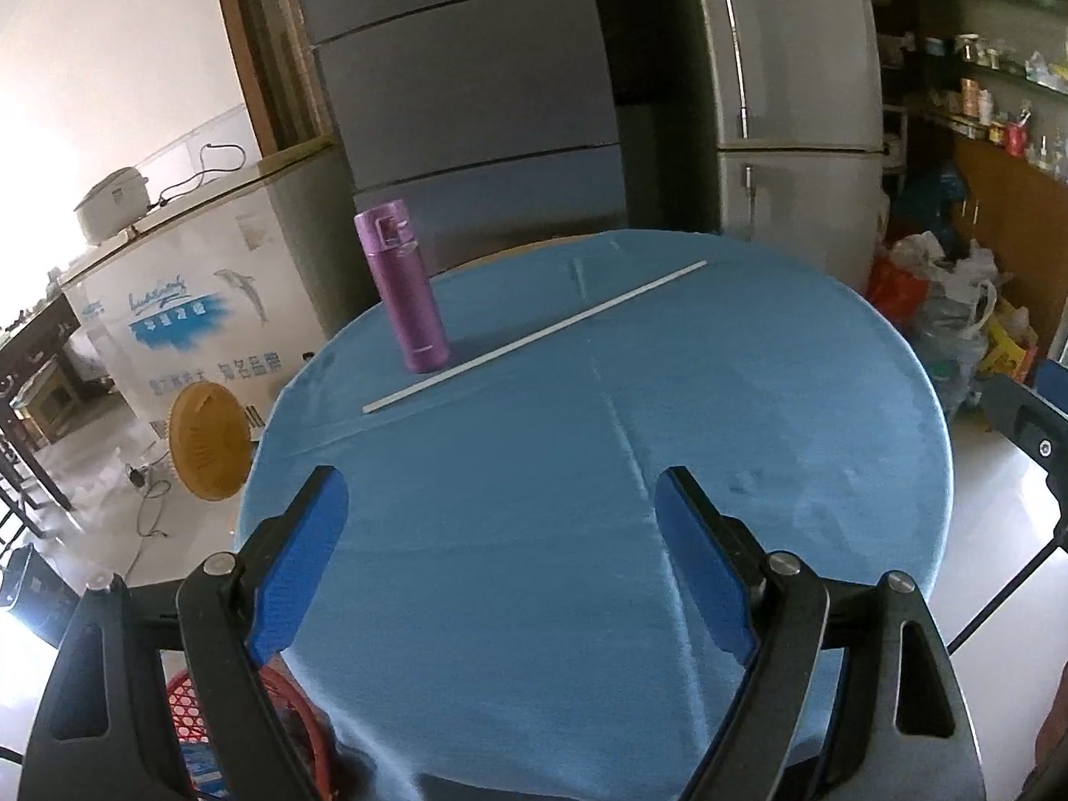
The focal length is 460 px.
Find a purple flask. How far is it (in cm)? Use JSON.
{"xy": [404, 287], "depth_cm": 51.3}
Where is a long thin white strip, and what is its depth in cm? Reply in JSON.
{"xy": [536, 336], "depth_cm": 58.9}
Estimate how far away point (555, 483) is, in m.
0.389
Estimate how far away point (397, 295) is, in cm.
51.6
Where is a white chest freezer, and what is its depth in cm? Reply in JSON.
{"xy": [197, 302], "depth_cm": 107.9}
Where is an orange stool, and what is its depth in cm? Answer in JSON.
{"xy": [208, 449], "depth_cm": 99.4}
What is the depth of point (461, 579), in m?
0.325
